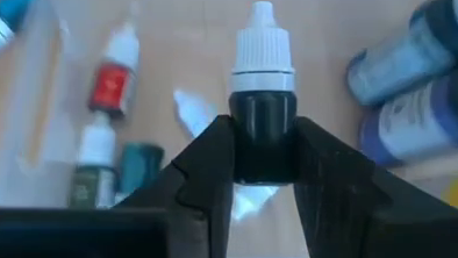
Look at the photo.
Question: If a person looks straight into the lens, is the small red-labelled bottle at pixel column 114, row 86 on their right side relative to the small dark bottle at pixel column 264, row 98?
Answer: yes

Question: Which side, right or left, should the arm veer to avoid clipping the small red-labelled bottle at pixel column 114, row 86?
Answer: right

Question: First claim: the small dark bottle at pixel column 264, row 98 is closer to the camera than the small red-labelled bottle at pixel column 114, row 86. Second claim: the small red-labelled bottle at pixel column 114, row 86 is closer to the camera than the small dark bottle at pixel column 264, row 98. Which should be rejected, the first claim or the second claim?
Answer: the second claim

